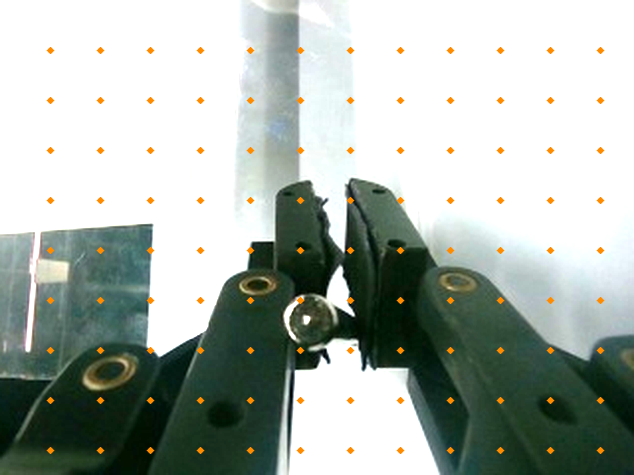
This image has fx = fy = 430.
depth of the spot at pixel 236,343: 6.1 cm
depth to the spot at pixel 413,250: 8.1 cm
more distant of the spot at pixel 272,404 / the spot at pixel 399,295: The spot at pixel 399,295
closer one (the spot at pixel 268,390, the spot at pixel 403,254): The spot at pixel 268,390
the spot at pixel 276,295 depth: 7.2 cm
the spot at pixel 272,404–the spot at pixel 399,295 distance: 3.9 cm
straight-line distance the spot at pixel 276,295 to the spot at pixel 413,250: 2.7 cm
